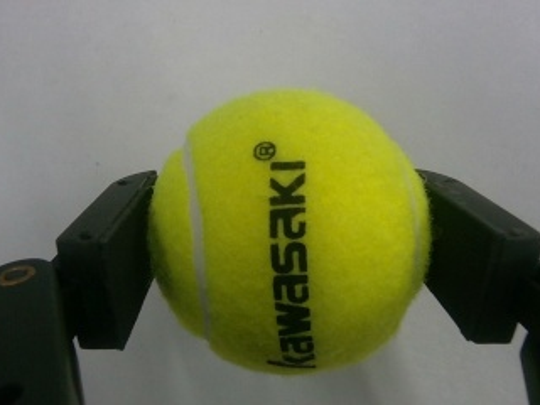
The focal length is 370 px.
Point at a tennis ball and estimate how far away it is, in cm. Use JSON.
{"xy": [289, 225], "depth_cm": 6.7}
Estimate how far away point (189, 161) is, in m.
0.076
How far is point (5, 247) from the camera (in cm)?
14.2
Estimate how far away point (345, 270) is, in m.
0.068
